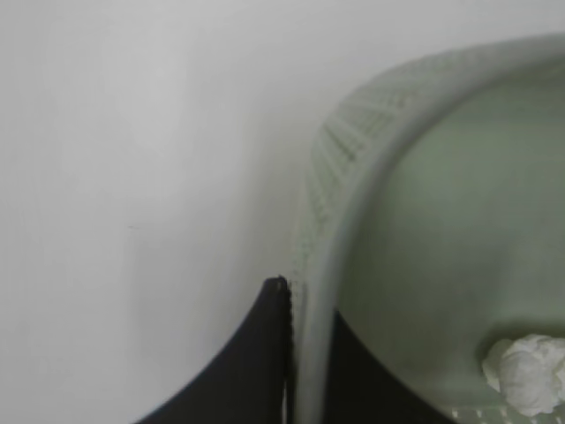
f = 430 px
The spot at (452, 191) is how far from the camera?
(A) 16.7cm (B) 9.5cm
(A) 16.7cm
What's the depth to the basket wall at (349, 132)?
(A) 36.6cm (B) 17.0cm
(B) 17.0cm
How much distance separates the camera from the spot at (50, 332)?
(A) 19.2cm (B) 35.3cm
(A) 19.2cm
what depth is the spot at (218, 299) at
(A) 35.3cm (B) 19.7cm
(B) 19.7cm
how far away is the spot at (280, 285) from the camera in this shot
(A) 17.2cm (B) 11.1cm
(B) 11.1cm
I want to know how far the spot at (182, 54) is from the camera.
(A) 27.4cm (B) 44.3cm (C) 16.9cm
(C) 16.9cm
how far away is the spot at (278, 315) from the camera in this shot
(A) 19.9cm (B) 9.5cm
(B) 9.5cm
